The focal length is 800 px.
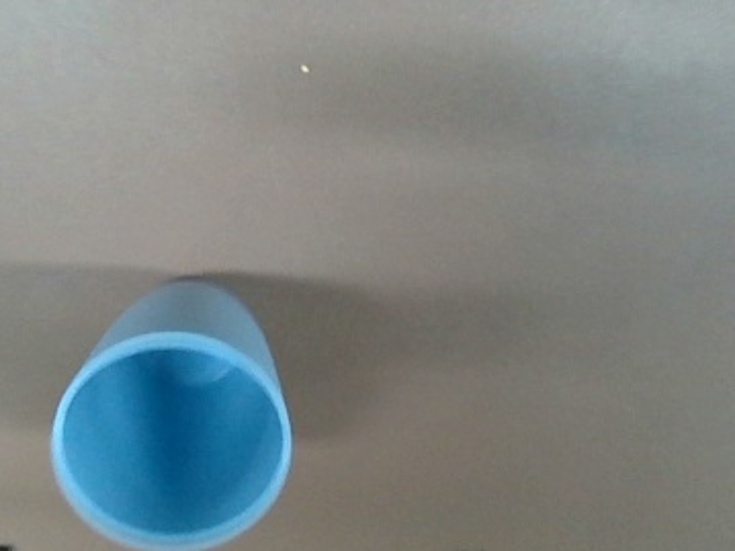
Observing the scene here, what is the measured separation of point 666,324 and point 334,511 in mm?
180

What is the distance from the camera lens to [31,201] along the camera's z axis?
0.33 metres

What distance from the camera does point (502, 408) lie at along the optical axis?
0.39 metres

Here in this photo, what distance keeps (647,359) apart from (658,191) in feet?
0.26

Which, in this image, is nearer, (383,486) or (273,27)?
(273,27)

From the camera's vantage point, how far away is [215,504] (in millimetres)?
286

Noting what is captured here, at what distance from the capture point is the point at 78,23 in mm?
309

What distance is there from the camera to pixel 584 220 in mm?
364

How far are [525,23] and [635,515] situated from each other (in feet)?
0.81

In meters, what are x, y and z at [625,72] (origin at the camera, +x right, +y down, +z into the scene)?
(0.107, -0.085, 0.349)

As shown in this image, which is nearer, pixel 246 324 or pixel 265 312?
pixel 246 324

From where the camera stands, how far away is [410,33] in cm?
33.0

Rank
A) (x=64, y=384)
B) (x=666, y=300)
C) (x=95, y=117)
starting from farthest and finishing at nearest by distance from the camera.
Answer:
(x=666, y=300), (x=64, y=384), (x=95, y=117)

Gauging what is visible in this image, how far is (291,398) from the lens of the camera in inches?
14.48

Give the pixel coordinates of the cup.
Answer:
(168, 439)

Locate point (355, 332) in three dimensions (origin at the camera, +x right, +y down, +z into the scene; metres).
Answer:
(-0.006, 0.026, 0.363)

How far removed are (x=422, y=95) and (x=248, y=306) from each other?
0.12 meters

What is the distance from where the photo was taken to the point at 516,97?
0.34 meters
